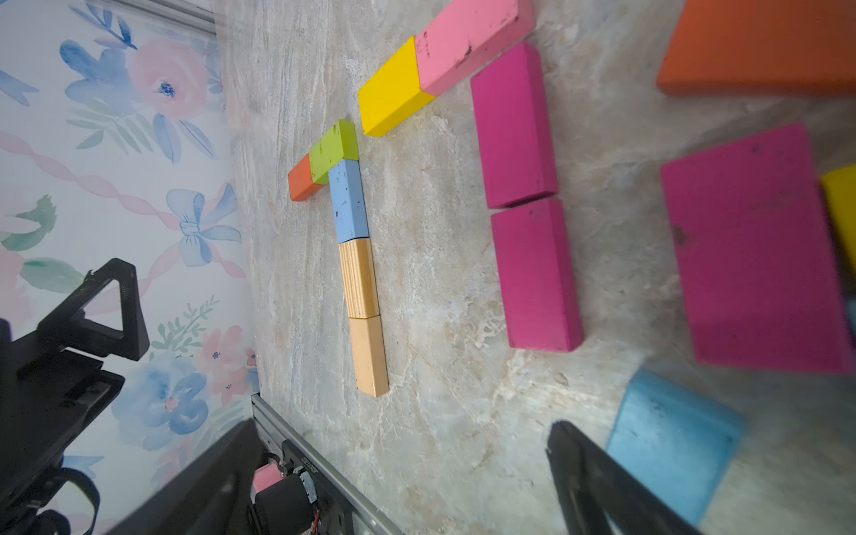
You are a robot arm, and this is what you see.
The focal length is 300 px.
Give the lateral move that would center the gripper on the pink block at pixel 530,235. Give it in millimetres. Digits only. Positive means right.
+52
hand lined up w/ the light blue block at pixel 676,437 to within 48 mm?
No.
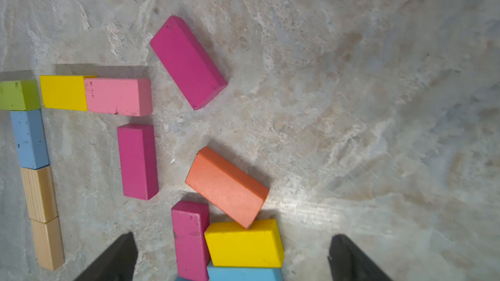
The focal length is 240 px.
Give the lateral move that would center the gripper on the pink block at pixel 192,69. Give it in millimetres. Digits only. Use signs: + is right.
-34
hand lined up w/ the magenta block at pixel 189,213 to within 37 mm?
No.
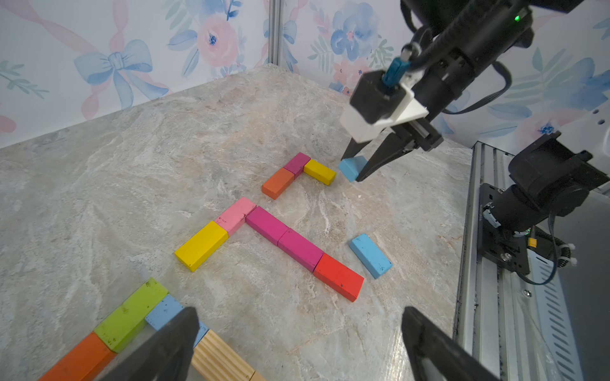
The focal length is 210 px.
Give the lateral move that would center the gripper on the yellow block at pixel 206,241. Give it in millimetres. Digits only. Use signs: + is right.
-124
